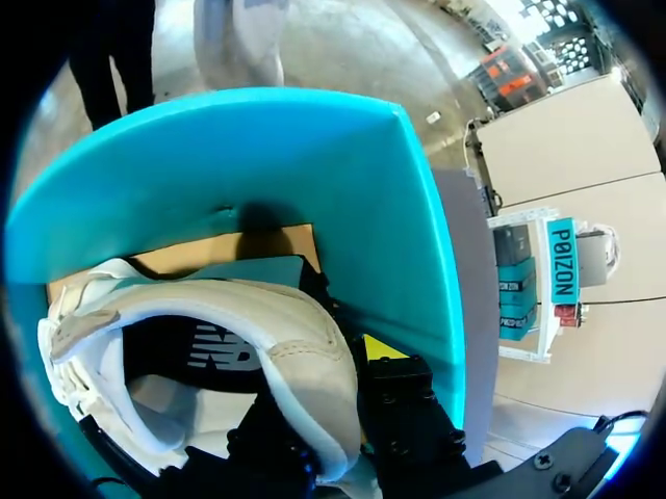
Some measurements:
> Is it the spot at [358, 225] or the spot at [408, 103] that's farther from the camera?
the spot at [408, 103]
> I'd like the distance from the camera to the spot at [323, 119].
around 0.068 m
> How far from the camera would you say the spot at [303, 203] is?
around 0.142 m
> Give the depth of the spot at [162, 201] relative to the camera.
around 0.077 m
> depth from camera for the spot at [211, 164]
around 0.070 m
